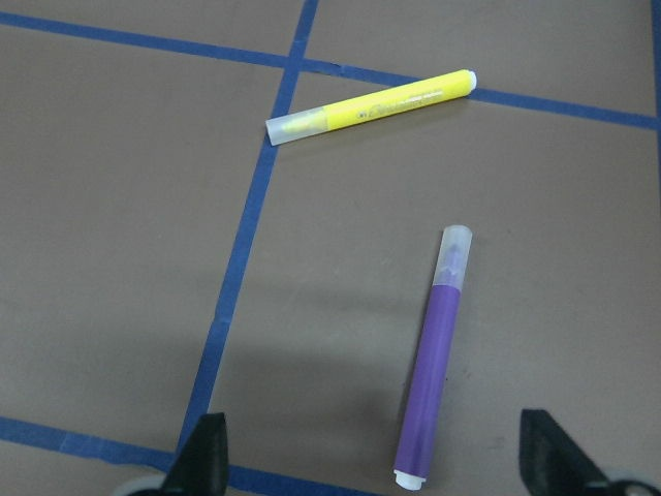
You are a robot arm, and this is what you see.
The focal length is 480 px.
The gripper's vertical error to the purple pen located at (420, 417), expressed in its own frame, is 3.2 centimeters down.
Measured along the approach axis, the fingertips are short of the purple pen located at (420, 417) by 6.8 centimeters.
